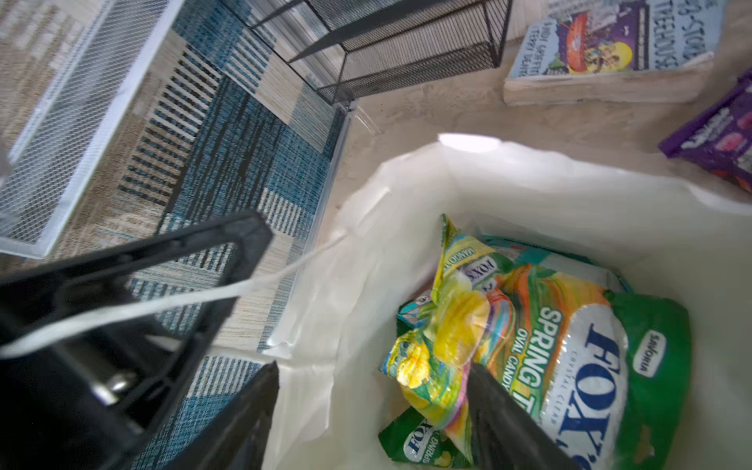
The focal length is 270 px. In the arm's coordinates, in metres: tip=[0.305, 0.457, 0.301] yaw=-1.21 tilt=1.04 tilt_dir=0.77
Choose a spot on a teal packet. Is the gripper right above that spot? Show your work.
Teal packet: pixel (541, 253)
Where the gripper would land: (447, 376)
Offset right in the image ≈ 0.063 m
Offset up in the image ≈ 0.083 m
Image right, in the arm's axes = (cos(yaw), sin(yaw)) = (cos(-1.21), sin(-1.21)) = (0.353, -0.936)
Image up, in the arm's axes = (-sin(yaw), cos(yaw)) = (0.936, 0.353)
Move = offset right × image right + offset up × image up = 0.063 × (0.353, -0.936) + 0.083 × (0.936, 0.353) = (0.100, -0.030) m
Goal = tip + move = (0.305, 0.457) + (0.100, -0.030) = (0.405, 0.427) m
Length of the move = √(0.100² + (-0.030)²) = 0.104 m
Lined up (within 0.02 m)? 0.104 ≥ 0.02, so no
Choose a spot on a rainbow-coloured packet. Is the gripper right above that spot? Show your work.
Rainbow-coloured packet: pixel (455, 321)
Where the gripper would land: (447, 376)
Offset right in the image ≈ 0.008 m
Offset up in the image ≈ 0.029 m
Image right, in the arm's axes = (cos(yaw), sin(yaw)) = (cos(-1.21), sin(-1.21)) = (0.353, -0.936)
Image up, in the arm's axes = (-sin(yaw), cos(yaw)) = (0.936, 0.353)
Move = offset right × image right + offset up × image up = 0.008 × (0.353, -0.936) + 0.029 × (0.936, 0.353) = (0.030, 0.003) m
Goal = tip + move = (0.305, 0.457) + (0.030, 0.003) = (0.335, 0.460) m
Length of the move = √(0.030² + 0.003²) = 0.030 m
Lined up (within 0.02 m)? 0.030 ≥ 0.02, so no
